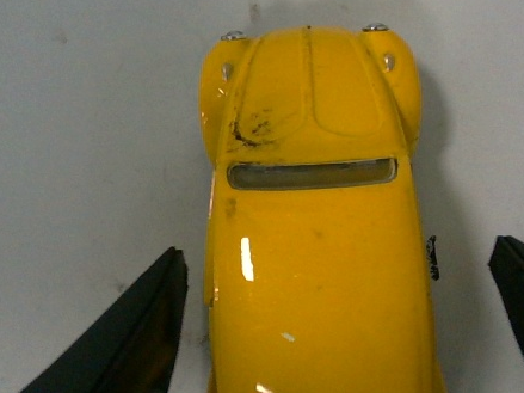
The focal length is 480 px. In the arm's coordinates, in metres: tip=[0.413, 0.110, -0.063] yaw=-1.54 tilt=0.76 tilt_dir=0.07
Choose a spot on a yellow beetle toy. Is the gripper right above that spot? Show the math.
Yellow beetle toy: pixel (314, 200)
Where the gripper would land: (317, 252)
Offset right in the image ≈ -0.002 m
Offset up in the image ≈ 0.009 m
Image right, in the arm's axes = (cos(yaw), sin(yaw)) = (cos(-1.54), sin(-1.54)) = (0.031, -1.000)
Image up, in the arm's axes = (-sin(yaw), cos(yaw)) = (1.000, 0.031)
Move = offset right · image right + offset up · image up = -0.002 · (0.031, -1.000) + 0.009 · (1.000, 0.031) = (0.009, 0.002) m
Target = tip + move = (0.413, 0.110) + (0.009, 0.002) = (0.422, 0.112) m
Length of the move = √(0.009² + 0.002²) = 0.009 m
Lined up (within 0.02 m)? 0.009 < 0.02, so yes
